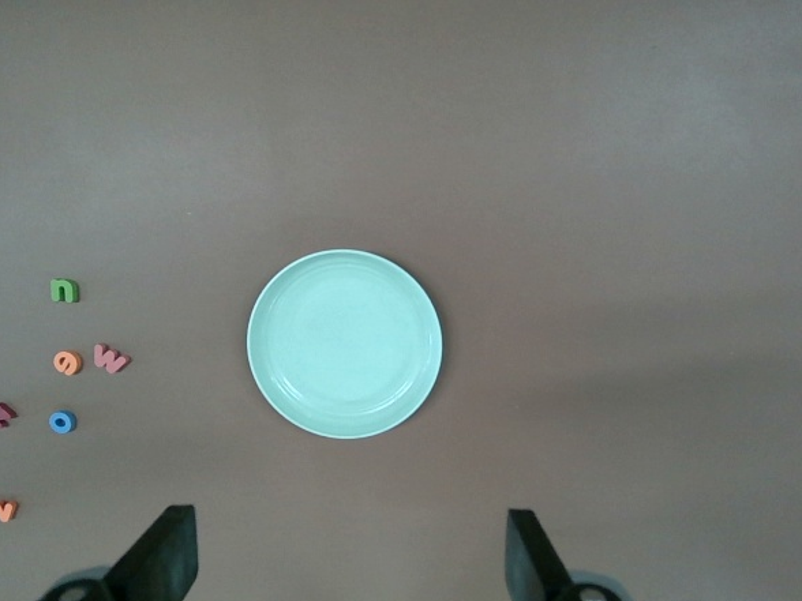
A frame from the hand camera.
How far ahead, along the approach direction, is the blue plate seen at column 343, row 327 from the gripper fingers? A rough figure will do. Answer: about 40 cm
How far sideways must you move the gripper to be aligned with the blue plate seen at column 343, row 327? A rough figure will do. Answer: 4 cm to the left
